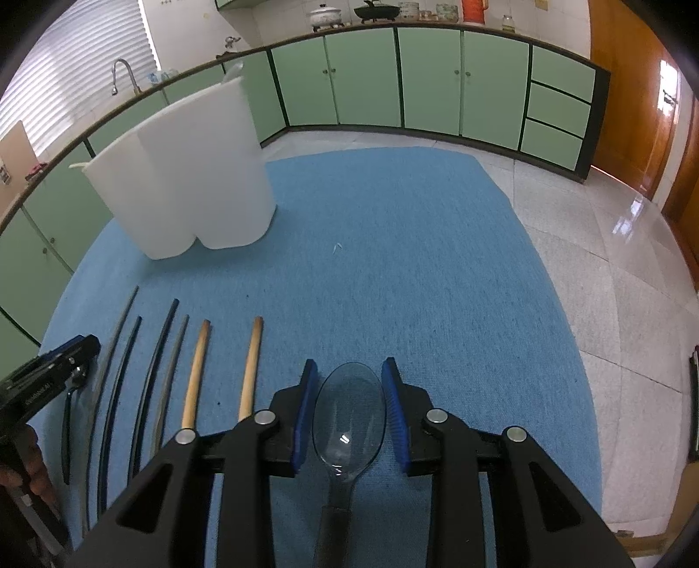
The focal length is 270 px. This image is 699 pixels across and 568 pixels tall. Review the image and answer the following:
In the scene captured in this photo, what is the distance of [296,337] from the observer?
0.146 metres

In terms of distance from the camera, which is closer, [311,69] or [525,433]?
[525,433]

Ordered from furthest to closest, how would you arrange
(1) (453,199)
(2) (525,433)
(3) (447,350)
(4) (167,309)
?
(1) (453,199), (4) (167,309), (3) (447,350), (2) (525,433)

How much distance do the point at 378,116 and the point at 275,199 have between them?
1635mm

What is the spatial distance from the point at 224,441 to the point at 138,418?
0.115 metres

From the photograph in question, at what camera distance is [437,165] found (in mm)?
240

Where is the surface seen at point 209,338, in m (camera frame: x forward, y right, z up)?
(0.152, -0.089, -0.026)

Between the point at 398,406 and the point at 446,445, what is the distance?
0.024 m

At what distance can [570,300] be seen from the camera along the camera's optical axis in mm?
666

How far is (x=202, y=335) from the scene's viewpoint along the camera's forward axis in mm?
149

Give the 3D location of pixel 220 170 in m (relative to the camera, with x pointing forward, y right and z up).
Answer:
(0.142, -0.082, 0.080)

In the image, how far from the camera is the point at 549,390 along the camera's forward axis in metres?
0.106

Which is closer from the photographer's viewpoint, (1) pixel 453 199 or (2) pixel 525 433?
(2) pixel 525 433

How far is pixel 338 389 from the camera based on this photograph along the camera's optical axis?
4.59 inches

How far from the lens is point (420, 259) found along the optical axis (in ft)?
0.553

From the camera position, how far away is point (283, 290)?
167 mm

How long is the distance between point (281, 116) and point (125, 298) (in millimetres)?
2069
